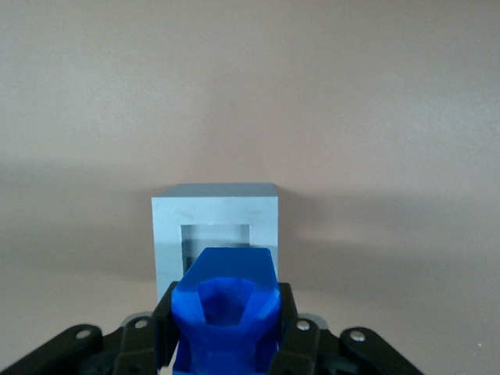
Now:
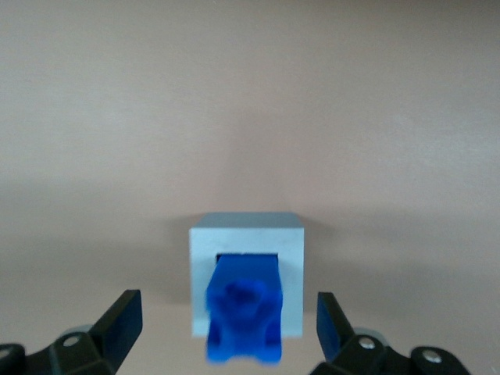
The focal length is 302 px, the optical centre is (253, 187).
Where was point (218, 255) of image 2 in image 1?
[183, 228]
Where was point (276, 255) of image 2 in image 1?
[247, 226]
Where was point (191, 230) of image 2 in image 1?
[154, 198]
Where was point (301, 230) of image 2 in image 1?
[275, 198]
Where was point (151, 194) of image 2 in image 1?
[116, 163]
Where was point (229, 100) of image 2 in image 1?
[200, 57]
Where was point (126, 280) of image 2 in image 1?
[94, 256]
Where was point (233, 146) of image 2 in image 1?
[205, 109]
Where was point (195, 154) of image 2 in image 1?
[164, 118]
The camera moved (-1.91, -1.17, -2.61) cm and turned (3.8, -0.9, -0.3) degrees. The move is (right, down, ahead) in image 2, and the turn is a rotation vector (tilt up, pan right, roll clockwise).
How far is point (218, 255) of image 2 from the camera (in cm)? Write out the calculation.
In image 1: (183, 228)
Lens distortion: small
With the camera's turn undone = (183, 228) rotated by (-3.8, 0.9, 0.3) degrees = (187, 248)
Shift in x = 187 - 218 = -31 px
Pixels from centre = 187 - 253 = -66 px
Depth = (focal length · move right - pixels from centre · move ahead) / shift = (302 · (-1.91) - (-66) · (-2.61)) / (-31) = (-576.82 - 172.26) / (-31) = -749.08 / (-31) = 24.2 cm
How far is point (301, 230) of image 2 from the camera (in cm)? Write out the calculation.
In image 1: (275, 198)
Lens distortion: small
With the camera's turn undone = (275, 198) rotated by (-3.8, 0.9, 0.3) degrees = (280, 218)
Shift in x = 280 - 301 = -21 px
Pixels from centre = 280 - 253 = 27 px
Depth = (focal length · move right - pixels from centre · move ahead) / shift = (302 · (-1.91) - 27 · (-2.61)) / (-21) = (-576.82 - (-70.47)) / (-21) = -506.35 / (-21) = 24.1 cm
